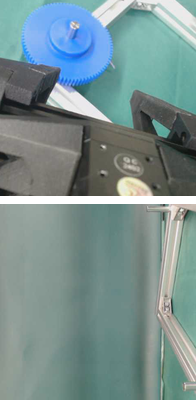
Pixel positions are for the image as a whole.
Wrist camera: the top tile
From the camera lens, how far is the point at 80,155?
0.090 metres

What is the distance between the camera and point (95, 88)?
0.391m

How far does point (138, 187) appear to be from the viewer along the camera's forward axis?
0.080 m

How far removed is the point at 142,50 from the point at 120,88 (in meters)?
0.076

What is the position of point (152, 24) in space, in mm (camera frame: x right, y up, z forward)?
(89, 119, 455)

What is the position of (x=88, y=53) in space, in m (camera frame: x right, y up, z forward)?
(-0.012, 0.057, 0.359)

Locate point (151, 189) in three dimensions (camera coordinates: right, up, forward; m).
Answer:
(0.016, -0.027, 0.081)

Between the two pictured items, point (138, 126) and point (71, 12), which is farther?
point (71, 12)

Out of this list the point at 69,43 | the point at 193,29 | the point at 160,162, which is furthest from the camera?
the point at 193,29

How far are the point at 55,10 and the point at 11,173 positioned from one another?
0.995ft

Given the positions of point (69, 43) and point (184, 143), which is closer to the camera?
point (184, 143)

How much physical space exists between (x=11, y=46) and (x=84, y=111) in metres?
0.134

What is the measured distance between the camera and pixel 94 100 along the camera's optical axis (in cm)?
38.4

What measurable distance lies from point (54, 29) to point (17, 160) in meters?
0.270

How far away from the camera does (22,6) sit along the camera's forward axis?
1.345 feet

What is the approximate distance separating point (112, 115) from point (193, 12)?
25.3 cm

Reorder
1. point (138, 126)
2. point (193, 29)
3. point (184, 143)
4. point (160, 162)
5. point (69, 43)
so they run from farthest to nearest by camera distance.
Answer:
point (193, 29) > point (69, 43) > point (138, 126) > point (184, 143) > point (160, 162)

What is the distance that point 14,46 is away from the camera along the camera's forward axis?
0.381 meters

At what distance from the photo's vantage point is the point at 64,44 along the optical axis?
1.112ft

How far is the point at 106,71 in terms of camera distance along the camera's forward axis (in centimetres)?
40.4

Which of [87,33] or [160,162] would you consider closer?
[160,162]

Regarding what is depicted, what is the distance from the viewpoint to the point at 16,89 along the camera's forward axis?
0.395 ft

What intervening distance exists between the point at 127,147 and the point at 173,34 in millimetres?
397
